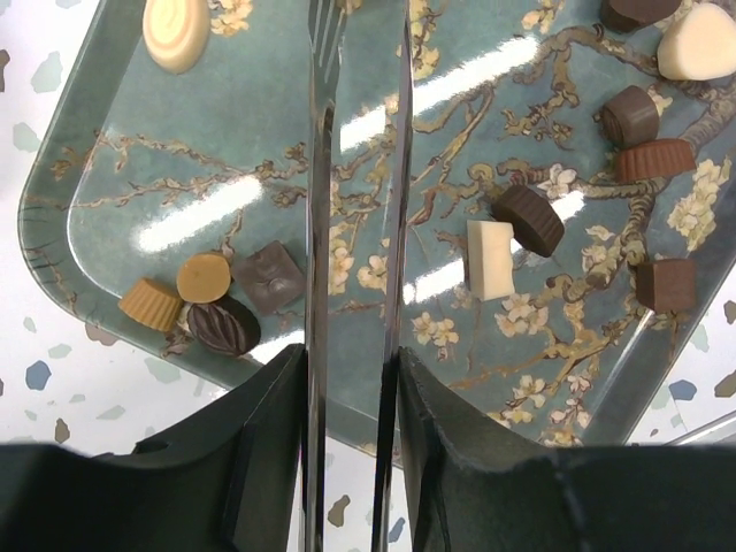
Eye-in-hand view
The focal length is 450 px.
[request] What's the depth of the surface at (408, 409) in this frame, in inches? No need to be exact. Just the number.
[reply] 4
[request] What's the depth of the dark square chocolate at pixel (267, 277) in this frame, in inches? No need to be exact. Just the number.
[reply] 8
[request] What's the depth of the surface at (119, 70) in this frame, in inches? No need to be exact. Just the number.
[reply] 8
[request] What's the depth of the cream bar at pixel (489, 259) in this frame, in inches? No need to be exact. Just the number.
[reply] 8
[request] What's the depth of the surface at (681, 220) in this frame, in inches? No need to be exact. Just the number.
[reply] 9
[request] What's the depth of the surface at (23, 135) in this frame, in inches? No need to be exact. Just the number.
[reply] 8
